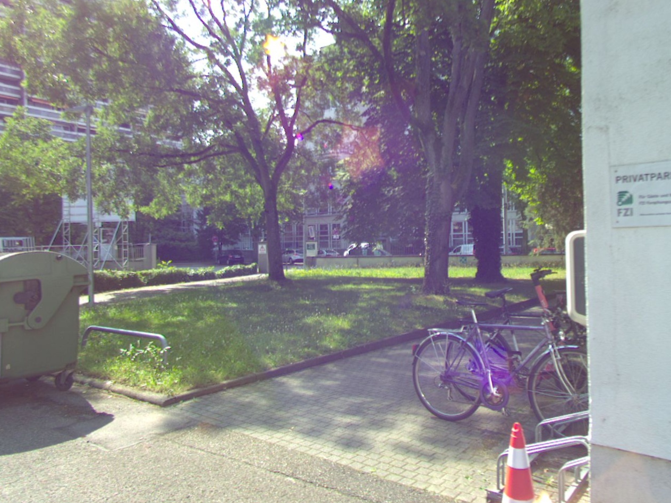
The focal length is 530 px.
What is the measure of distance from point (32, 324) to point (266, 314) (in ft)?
19.4

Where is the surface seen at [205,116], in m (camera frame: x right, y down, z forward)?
(-3.95, -4.04, 16.28)

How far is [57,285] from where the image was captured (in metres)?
4.42

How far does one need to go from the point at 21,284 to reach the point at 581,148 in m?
19.4

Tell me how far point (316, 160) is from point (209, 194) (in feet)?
16.4

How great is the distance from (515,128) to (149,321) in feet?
34.6

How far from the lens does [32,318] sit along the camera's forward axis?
433cm

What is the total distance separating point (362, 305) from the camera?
10885mm

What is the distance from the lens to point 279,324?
926cm

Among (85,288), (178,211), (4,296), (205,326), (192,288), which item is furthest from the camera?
(178,211)

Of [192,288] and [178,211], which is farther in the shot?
[178,211]

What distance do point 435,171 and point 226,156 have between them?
7740 mm

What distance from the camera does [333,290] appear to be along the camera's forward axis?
15.4 meters

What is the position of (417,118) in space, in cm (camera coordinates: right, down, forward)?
(278, -436, 1753)

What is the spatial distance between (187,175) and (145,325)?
1028cm

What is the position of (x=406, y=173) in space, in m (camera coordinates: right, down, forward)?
(2.81, -2.94, 20.54)

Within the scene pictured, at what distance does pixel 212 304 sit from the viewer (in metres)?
12.3

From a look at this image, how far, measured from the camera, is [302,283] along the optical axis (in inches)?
662

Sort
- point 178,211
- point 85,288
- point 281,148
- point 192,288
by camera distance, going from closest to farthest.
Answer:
point 85,288
point 281,148
point 192,288
point 178,211

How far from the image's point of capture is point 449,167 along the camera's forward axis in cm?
1820

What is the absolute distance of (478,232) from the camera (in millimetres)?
11499

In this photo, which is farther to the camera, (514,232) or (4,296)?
(514,232)

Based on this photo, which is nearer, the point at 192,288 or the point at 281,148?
the point at 281,148
